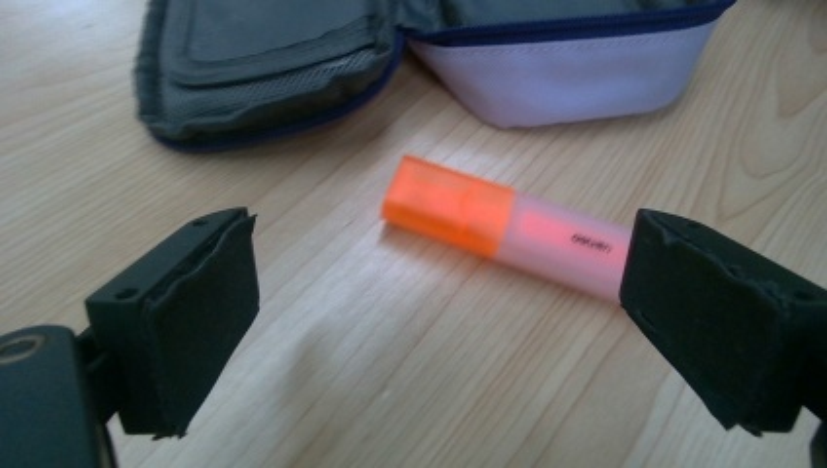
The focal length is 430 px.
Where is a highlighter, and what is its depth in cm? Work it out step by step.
Location: (508, 227)
Endpoints: (497, 261), (519, 194)
Apparent size = √((519 - 497)² + (261 - 194)²) = 71 px
Actual size ≈ 2.3 cm
Depth = focal length · actual size / apparent size = 430 · 2.3 / 71 = 13.9 cm
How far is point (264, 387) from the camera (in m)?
0.124
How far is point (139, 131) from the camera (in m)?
0.162
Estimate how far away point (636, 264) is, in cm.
8.8
